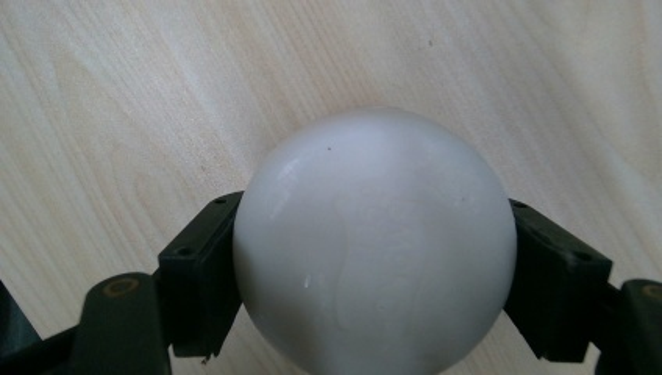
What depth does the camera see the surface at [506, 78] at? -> 0.119 meters
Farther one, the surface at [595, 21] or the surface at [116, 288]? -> the surface at [595, 21]
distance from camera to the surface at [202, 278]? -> 0.066 meters
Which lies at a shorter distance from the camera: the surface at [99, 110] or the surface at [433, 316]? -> the surface at [433, 316]
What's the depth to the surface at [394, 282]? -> 0.068 meters
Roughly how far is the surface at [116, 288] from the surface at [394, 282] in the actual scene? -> 0.053 meters
